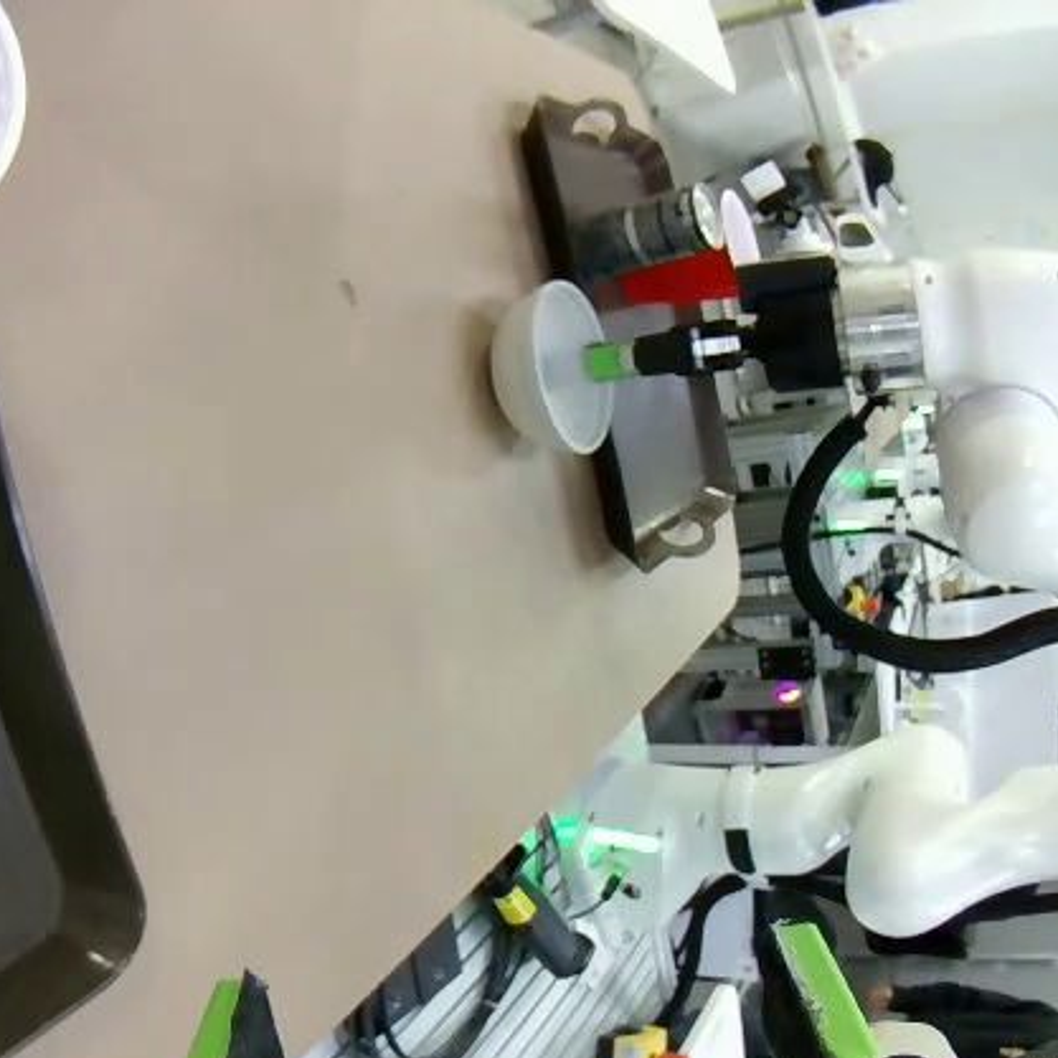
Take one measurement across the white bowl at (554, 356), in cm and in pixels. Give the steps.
Real size ≈ 10.6 cm
Opposite edges: (536, 290), (565, 450)
Size in the image = √((565 - 536)² + (450 - 290)²) = 163 px
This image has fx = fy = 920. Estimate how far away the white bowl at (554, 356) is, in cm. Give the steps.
Depth = focal length × real size / size in the image = 920 × 10.6 / 163 = 59.8 cm
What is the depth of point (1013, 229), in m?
3.81
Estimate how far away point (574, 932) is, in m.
0.84
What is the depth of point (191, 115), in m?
0.38
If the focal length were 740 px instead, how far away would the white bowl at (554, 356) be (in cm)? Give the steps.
Depth = focal length × real size / size in the image = 740 × 10.6 / 163 = 48.1 cm
